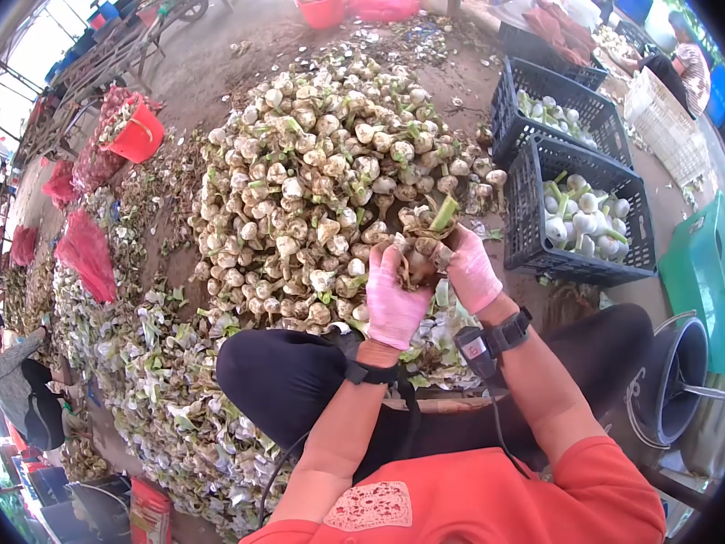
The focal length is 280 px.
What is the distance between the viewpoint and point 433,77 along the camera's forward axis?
0.817 metres

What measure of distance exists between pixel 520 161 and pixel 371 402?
654 mm

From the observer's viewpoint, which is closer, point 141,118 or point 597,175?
point 597,175

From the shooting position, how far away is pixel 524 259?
56.7 centimetres

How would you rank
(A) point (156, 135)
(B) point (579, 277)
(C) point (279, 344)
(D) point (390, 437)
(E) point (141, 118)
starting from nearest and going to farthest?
(C) point (279, 344) < (D) point (390, 437) < (B) point (579, 277) < (E) point (141, 118) < (A) point (156, 135)

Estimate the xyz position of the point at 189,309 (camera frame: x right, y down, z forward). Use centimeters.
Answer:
(-56.2, 12.4, 77.8)

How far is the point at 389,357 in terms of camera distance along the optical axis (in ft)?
1.078

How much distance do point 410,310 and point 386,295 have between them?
0.034 m

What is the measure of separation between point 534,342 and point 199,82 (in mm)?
1671

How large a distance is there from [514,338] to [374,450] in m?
0.255

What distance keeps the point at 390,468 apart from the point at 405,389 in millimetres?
166

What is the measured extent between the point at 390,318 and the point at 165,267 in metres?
0.875

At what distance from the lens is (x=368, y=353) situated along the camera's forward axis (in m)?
0.334

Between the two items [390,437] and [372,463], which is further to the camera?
[390,437]

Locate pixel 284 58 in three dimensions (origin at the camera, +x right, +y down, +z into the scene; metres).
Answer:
(-0.329, -0.932, 0.916)

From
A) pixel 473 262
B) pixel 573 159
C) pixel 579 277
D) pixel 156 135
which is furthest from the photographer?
pixel 156 135

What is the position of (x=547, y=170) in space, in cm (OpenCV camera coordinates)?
(51.8, -28.0, 61.4)

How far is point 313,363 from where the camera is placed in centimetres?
37.4

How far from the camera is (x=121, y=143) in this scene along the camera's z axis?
0.711m

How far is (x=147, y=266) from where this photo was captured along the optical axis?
829 mm

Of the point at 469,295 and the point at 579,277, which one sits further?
the point at 579,277

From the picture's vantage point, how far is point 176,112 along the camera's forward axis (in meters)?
0.979

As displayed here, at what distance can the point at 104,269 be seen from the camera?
76.6cm
